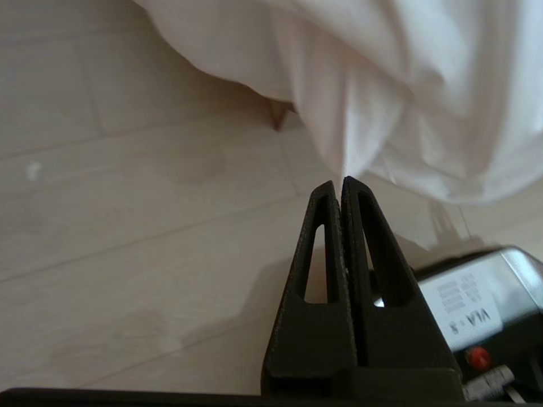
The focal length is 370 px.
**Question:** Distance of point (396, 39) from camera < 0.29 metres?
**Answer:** Yes

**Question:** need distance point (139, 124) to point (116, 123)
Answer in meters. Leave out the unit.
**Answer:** 0.037

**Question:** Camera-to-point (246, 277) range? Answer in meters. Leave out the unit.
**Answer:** 0.658

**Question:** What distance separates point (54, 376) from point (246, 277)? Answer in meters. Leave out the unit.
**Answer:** 0.327

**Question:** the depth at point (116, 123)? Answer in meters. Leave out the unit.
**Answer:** 0.663

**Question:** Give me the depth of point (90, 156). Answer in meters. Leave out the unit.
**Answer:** 0.648

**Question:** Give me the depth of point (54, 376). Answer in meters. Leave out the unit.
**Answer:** 0.592

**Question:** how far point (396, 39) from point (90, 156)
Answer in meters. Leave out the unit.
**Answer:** 0.610

